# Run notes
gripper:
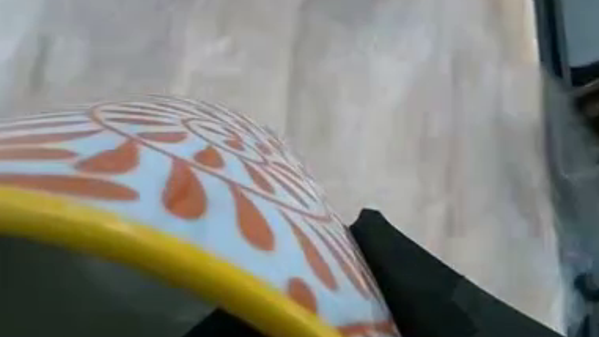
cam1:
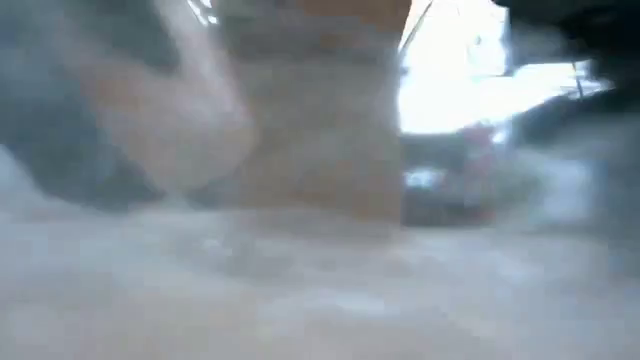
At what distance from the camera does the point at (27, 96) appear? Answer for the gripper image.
Roughly 20 centimetres.

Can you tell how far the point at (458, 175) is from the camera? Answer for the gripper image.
That's 25 centimetres.

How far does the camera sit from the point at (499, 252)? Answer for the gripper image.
Around 24 centimetres.

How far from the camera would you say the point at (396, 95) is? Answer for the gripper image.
Maybe 26 centimetres.

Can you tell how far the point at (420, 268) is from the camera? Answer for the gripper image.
8 centimetres, roughly.

